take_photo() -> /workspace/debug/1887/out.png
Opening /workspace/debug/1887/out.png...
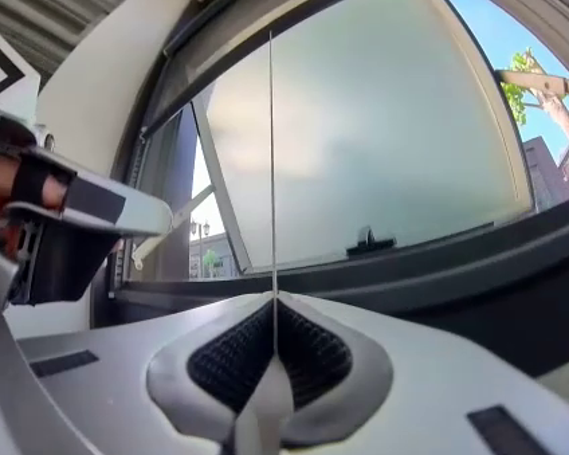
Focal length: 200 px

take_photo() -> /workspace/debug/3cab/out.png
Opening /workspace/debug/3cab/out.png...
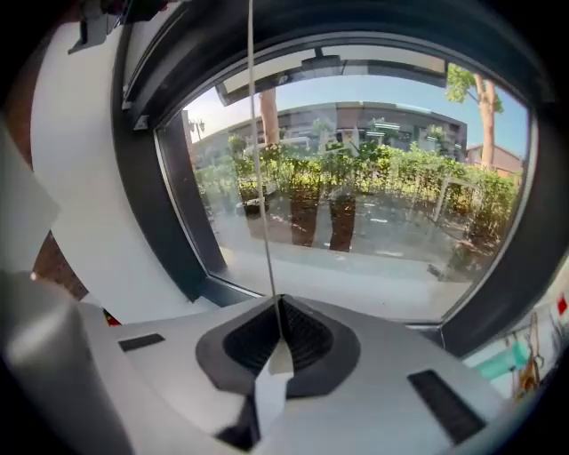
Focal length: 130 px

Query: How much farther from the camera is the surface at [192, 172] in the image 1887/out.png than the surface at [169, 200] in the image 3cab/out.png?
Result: 23.4 cm
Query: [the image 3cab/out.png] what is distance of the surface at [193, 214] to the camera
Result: approx. 42.0 cm
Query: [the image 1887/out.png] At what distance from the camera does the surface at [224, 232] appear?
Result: approx. 63.0 cm
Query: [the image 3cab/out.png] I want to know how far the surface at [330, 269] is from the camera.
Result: approx. 61.1 cm
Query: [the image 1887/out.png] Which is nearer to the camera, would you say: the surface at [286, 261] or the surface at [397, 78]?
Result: the surface at [397, 78]
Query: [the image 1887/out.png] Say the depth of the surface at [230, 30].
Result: approx. 44.8 cm
